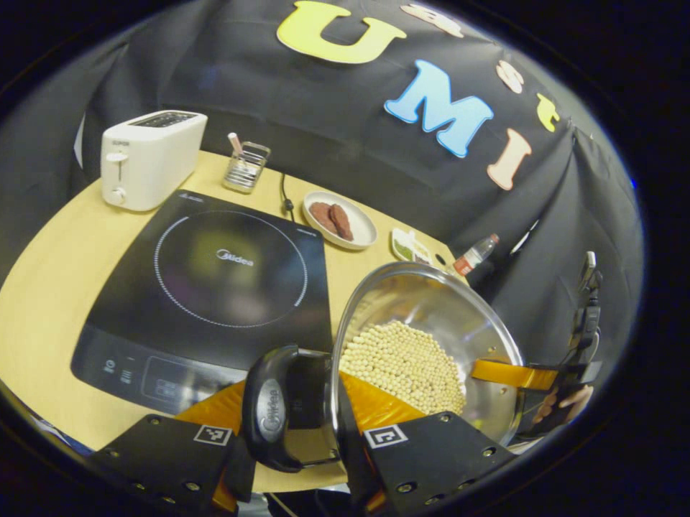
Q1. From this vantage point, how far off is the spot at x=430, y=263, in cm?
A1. approx. 70 cm

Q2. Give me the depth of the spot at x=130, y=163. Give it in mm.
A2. approx. 203 mm

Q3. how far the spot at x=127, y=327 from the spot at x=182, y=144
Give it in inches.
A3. approx. 15 in

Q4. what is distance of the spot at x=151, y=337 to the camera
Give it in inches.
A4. approx. 6 in

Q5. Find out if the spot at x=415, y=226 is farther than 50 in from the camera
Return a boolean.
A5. false

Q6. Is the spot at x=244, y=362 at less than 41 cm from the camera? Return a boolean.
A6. true

